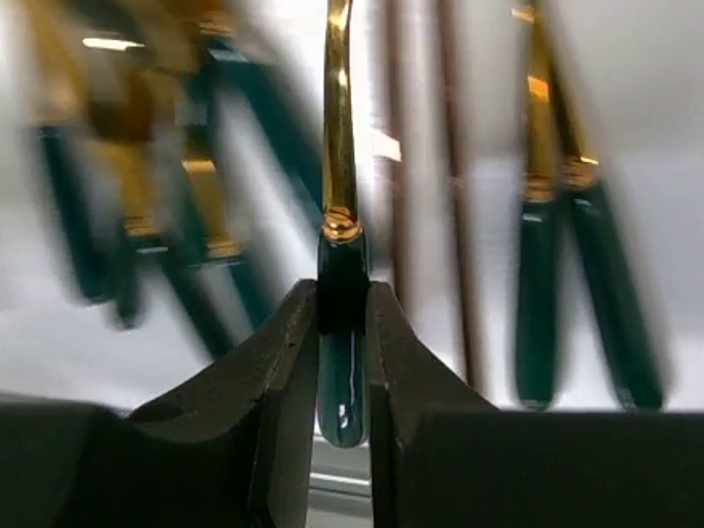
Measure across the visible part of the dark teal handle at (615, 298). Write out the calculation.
True size ≈ 1.1 cm
Edge pixels: (593, 305), (635, 293)
Size in the image = √((635 - 593)² + (305 - 293)²) = 44 px
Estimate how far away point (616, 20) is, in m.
0.137
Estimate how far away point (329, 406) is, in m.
0.147
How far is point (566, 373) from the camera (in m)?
0.198
